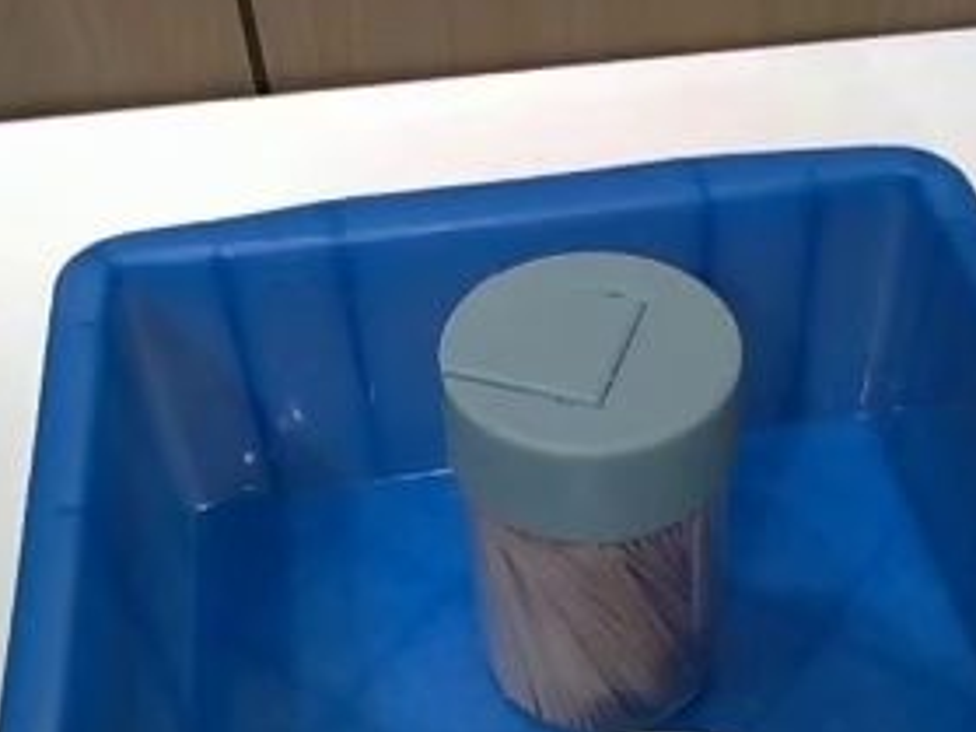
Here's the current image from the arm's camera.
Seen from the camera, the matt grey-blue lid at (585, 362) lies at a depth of 21.5cm.
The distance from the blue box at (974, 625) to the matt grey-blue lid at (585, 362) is 10.7cm.
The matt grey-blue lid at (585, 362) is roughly 4.4cm across.
